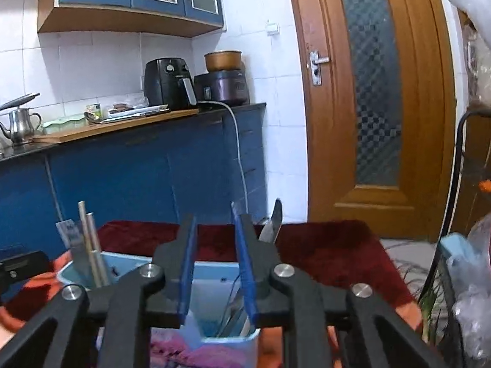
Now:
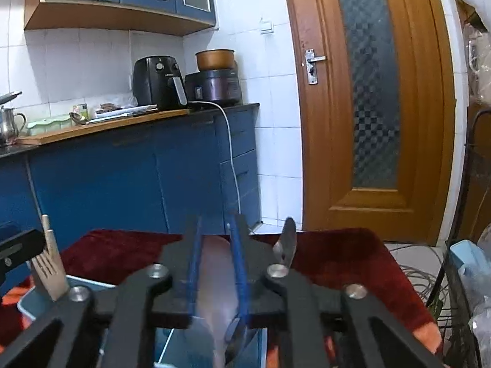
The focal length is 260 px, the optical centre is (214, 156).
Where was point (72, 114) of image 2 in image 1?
[86, 114]
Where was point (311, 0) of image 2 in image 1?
[315, 3]
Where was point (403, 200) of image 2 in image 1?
[404, 197]
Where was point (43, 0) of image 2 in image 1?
[57, 5]
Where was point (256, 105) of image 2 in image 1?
[263, 105]
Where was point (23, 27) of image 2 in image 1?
[36, 30]
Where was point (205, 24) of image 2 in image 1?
[212, 26]
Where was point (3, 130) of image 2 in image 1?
[19, 129]
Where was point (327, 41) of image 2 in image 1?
[331, 43]
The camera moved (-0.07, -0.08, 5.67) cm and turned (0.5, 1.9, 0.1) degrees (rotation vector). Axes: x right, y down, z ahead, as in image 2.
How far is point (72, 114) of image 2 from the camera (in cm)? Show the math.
Same point in image 1: (86, 114)
Lens distortion: too large to triangulate
Estimated depth ≈ 95.4 cm
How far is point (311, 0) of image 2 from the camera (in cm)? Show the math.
Same point in image 1: (315, 3)
Lens distortion: too large to triangulate
Estimated depth ≈ 108.2 cm
